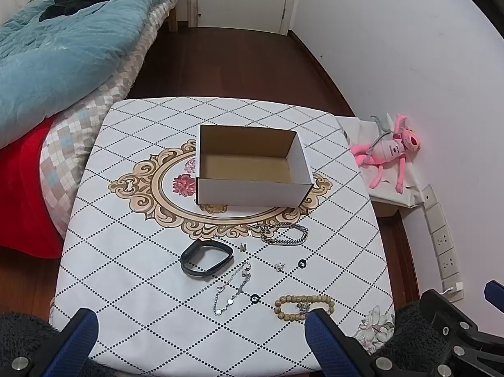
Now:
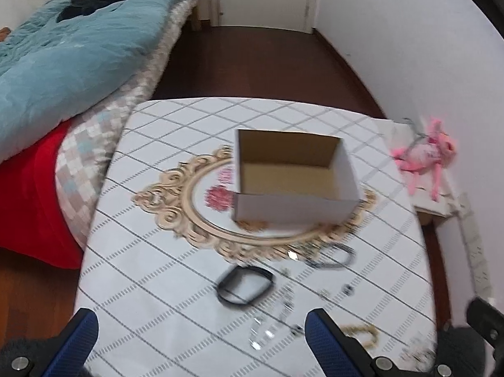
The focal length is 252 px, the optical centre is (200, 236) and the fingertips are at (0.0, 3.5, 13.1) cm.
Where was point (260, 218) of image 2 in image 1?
[221, 201]
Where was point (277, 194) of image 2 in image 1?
[233, 179]
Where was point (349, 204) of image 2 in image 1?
[302, 188]
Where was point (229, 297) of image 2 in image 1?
[193, 269]
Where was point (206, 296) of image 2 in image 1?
[173, 269]
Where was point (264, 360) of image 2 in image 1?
[226, 325]
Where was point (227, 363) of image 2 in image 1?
[193, 328]
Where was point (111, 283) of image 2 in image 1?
[89, 260]
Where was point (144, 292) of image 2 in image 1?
[118, 266]
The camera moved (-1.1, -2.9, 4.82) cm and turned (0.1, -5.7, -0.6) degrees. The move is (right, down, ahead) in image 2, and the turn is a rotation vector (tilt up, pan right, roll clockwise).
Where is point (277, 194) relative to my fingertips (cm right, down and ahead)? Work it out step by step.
Match in image 1: (233, 179)
Lens distortion: too large to triangulate
Depth by eye ≈ 29.3 cm
Right of the camera ≈ 9.4 cm
Down from the camera ≈ -5.1 cm
From the fingertips = (right, down, depth) - fingertips = (9.4, -5.1, 29.3) - (0.0, 3.5, 13.1) = (9.4, -8.6, 16.2) cm
Would the fingertips close on that exact spot? no
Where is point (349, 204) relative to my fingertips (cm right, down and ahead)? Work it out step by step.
Match in image 1: (302, 188)
Lens distortion: too large to triangulate
Depth by eye ≈ 28.7 cm
Right of the camera ≈ 19.6 cm
Down from the camera ≈ -4.3 cm
From the fingertips = (right, down, depth) - fingertips = (19.6, -4.3, 28.7) - (0.0, 3.5, 13.1) = (19.6, -7.8, 15.6) cm
Would the fingertips close on that exact spot? no
